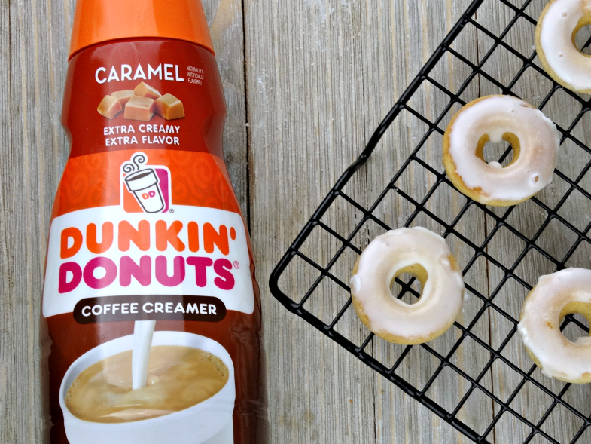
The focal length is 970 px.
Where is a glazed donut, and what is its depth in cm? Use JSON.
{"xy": [497, 129], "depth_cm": 42.4}
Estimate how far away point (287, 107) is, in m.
0.463
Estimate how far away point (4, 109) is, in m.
0.449
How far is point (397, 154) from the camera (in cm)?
46.4
